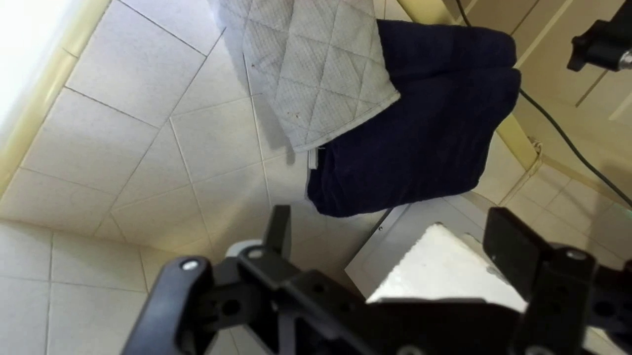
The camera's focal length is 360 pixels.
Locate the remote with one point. remote not found
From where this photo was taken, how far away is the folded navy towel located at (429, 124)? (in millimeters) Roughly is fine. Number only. 527
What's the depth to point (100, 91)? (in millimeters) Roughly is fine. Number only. 400
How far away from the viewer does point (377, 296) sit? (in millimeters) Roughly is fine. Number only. 233
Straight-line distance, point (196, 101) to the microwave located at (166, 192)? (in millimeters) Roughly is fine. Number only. not in view
